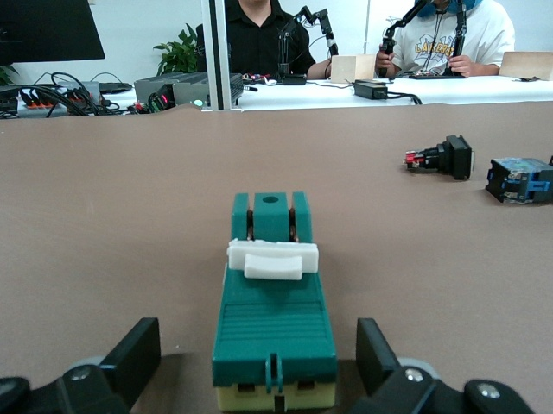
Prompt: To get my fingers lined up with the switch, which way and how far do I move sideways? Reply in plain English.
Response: That's 0.8 cm to the right.

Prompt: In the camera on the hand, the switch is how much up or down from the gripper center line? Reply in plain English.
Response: Go 2.4 cm up.

